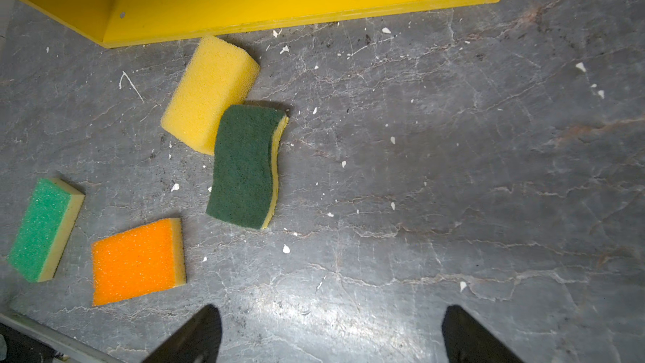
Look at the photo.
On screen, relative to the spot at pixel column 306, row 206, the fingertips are lower.
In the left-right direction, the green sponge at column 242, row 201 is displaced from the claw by 8.3cm to the left.
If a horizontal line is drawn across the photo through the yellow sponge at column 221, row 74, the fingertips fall below it.
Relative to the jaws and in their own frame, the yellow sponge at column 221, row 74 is 11.7cm to the left, 6.1cm up and 22.2cm forward.
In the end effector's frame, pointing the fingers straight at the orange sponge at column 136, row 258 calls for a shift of 21.1cm to the left and 10.8cm down.
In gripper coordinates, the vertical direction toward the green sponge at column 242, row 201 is down.
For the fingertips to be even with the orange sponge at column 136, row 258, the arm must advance 14.1cm.
